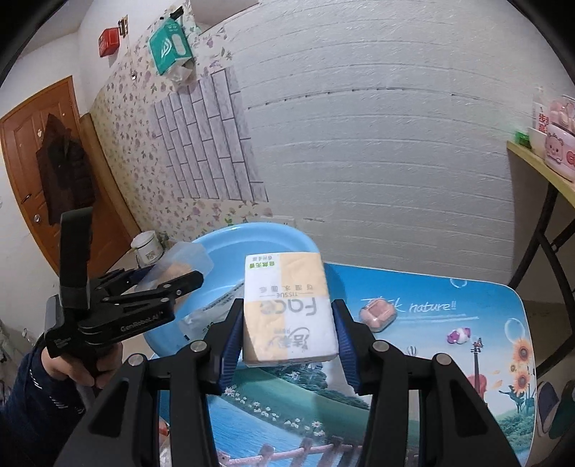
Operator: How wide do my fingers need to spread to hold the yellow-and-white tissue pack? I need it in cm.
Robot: Approximately 4.4 centimeters.
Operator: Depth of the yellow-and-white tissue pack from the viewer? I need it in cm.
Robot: Approximately 10.8 centimeters.
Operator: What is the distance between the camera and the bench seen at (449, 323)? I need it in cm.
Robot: Approximately 23.8 centimeters.
